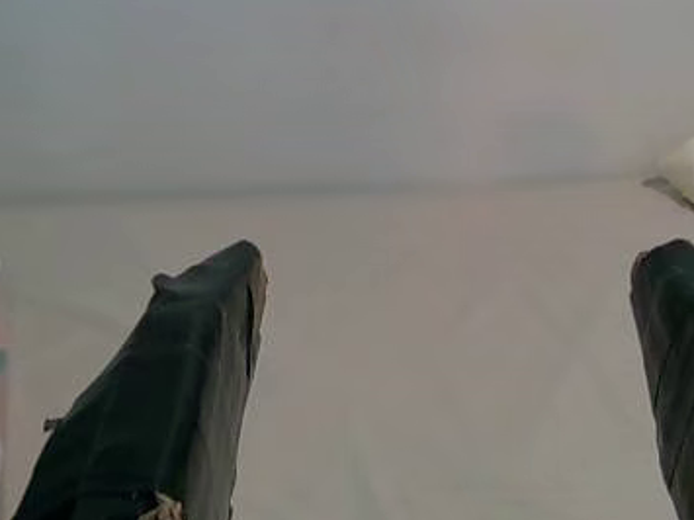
Q: How far are point [176, 24] and point [657, 182] from each other?
a: 397 mm
b: 1367 mm
c: 736 mm
d: 214 mm
A: c
Q: Which is nearer to the camera, would you say: point [229, 30] or point [151, 386]?
a: point [151, 386]
b: point [229, 30]
A: a
Q: Give me the range from the camera to point [657, 182].
a: 2177 mm
b: 4032 mm
c: 1175 mm
d: 635 mm
A: c
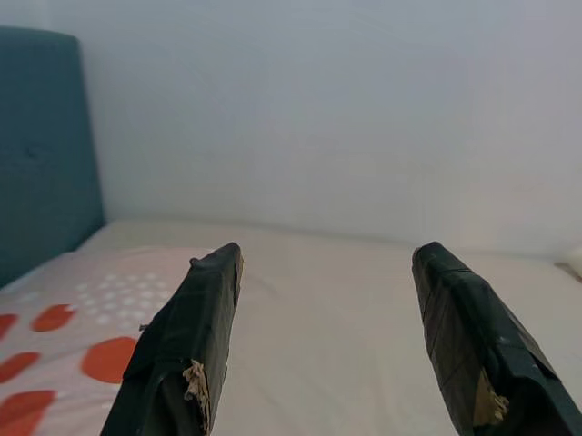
Q: How far are point [42, 363] and point [517, 330] from each other?
a: 765 mm
b: 489 mm
A: b
Q: Which is nearer to the camera, would you say: point [89, 295] or point [14, 348]?
a: point [14, 348]
b: point [89, 295]
A: a
Q: Give me the range from the camera to point [213, 323].
a: 70 mm
b: 15 mm
c: 33 mm
A: a
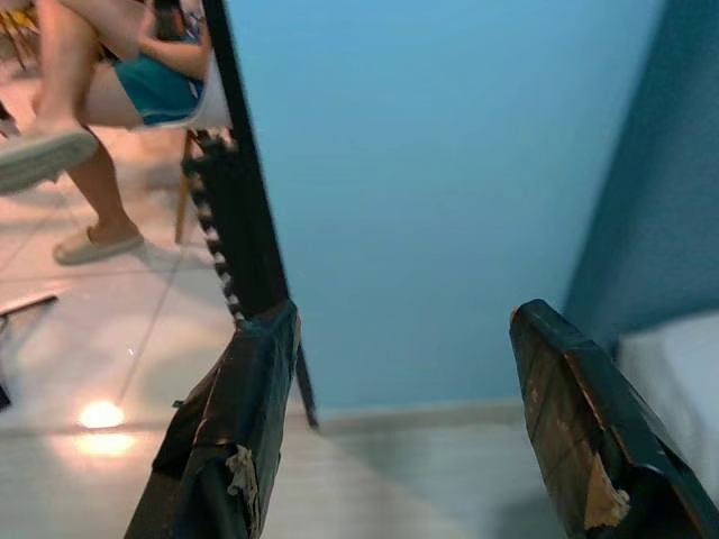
Q: How far are point [179, 29] and point [595, 154] from each other?
a: 591 mm
b: 1036 mm
c: 1818 mm
d: 3190 mm
A: b
Q: Which is nearer to the camera, would you say: point [179, 29] or point [595, 154]?
a: point [595, 154]
b: point [179, 29]
A: a
Q: Give me the range from the camera to point [126, 27].
a: 680 mm
b: 1102 mm
A: b
